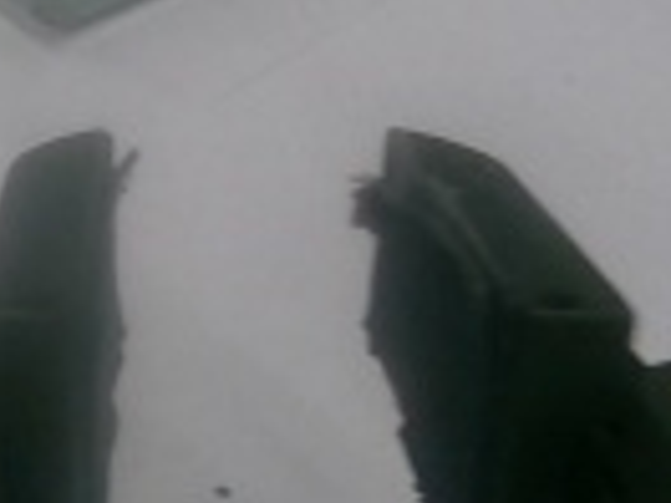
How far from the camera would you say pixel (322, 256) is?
191 mm
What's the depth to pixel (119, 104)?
201 mm
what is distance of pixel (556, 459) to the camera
79 mm
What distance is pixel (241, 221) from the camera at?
191 mm
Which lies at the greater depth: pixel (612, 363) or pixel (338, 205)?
pixel (338, 205)
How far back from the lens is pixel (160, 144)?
197 mm
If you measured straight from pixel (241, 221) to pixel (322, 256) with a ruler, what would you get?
15 mm
